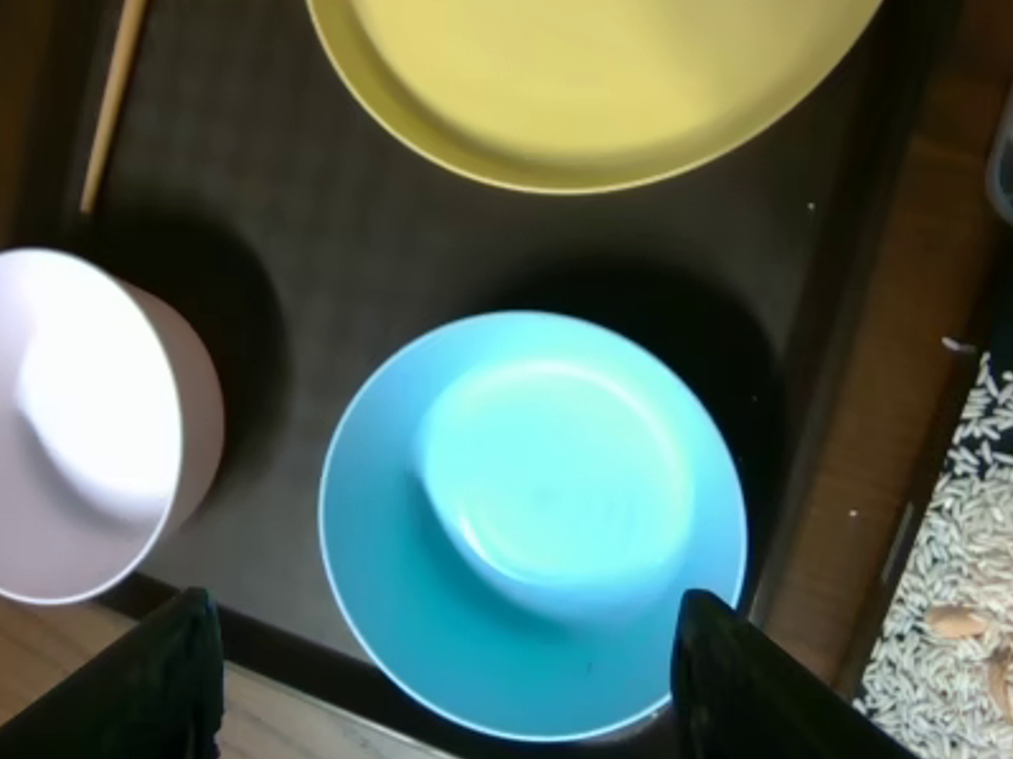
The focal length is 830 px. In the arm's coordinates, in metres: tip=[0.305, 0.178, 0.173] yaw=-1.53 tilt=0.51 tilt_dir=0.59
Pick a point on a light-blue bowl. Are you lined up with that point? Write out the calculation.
Light-blue bowl: at (536, 519)
Spot straight below the gripper: (593, 472)
Gap right in the picture ≈ -0.019 m
Gap up in the picture ≈ -0.016 m
Picture right, in the arm's axes = (cos(yaw), sin(yaw)) = (cos(-1.53), sin(-1.53)) = (0.041, -0.999)
Picture up, in the arm's axes = (-sin(yaw), cos(yaw)) = (0.999, 0.041)
Move = gap right × picture right + gap up × picture up = -0.019 × (0.041, -0.999) + (-0.016) × (0.999, 0.041) = (-0.017, 0.018) m
Target = tip + move = (0.305, 0.178) + (-0.017, 0.018) = (0.288, 0.196) m
Distance to move = √((-0.017)² + 0.018²) = 0.025 m
Lined up (within 0.02 m)? 0.025 ≥ 0.02, so no
